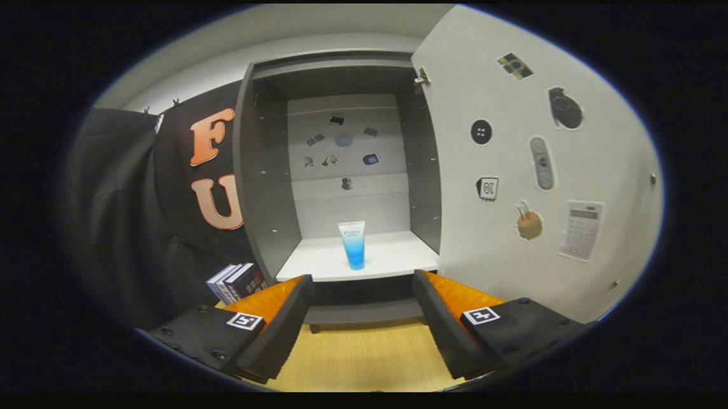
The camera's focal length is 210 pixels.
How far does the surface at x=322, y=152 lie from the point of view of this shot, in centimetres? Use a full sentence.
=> The image puts the surface at x=322, y=152 at a depth of 61.9 cm.
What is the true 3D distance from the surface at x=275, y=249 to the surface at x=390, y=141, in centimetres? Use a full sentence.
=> Between the surface at x=275, y=249 and the surface at x=390, y=141, the distance is 48.4 cm.
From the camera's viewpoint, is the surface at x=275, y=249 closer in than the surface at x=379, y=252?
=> Yep
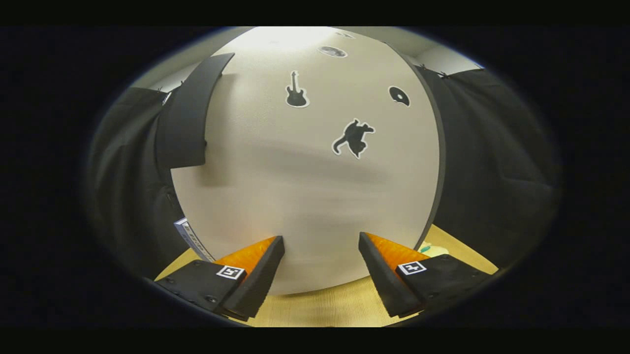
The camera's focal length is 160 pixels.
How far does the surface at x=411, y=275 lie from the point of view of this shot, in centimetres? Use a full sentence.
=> The image puts the surface at x=411, y=275 at a depth of 6.6 cm.
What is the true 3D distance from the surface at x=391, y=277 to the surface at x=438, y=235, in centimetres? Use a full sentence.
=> Between the surface at x=391, y=277 and the surface at x=438, y=235, the distance is 65.8 cm.
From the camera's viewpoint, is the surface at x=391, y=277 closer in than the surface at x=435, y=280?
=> Nope
